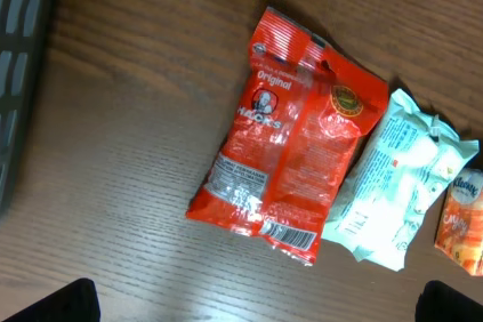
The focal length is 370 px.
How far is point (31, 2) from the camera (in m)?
0.21
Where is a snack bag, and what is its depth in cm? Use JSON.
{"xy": [312, 106], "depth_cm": 25.8}
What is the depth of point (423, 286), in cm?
33.8
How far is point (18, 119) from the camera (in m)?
0.25
